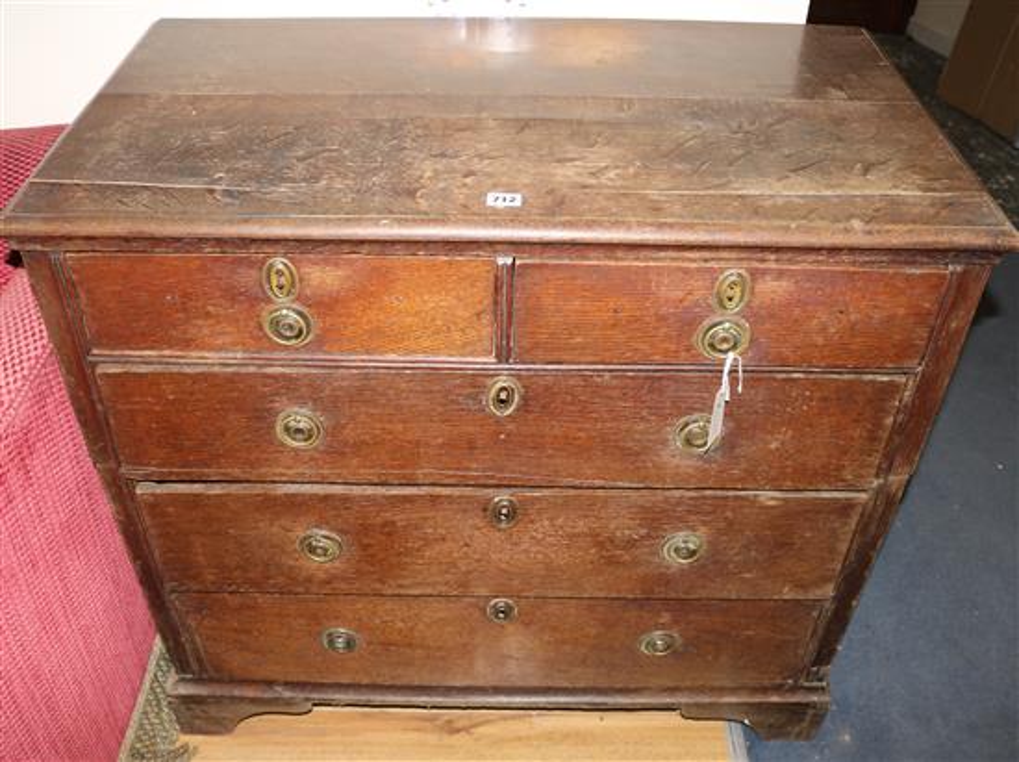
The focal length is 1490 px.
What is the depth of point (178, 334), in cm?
147.7
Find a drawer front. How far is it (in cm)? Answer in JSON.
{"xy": [493, 444], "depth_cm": 156.7}
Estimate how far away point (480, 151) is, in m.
1.497
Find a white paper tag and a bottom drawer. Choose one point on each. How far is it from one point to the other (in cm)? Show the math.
White paper tag: pixel (723, 397), depth ≈ 150.5 cm
Bottom drawer: pixel (499, 644), depth ≈ 178.0 cm
Difference in the image plane ≈ 37.4 cm
Depth difference = 178.0 - 150.5 = 27.5 cm
Distance = √(difference in the image plane² + depth difference²) = √(37.4² + 27.5²) = 46.4 cm
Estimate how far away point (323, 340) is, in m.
1.483
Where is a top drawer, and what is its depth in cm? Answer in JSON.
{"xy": [743, 310], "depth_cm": 146.0}
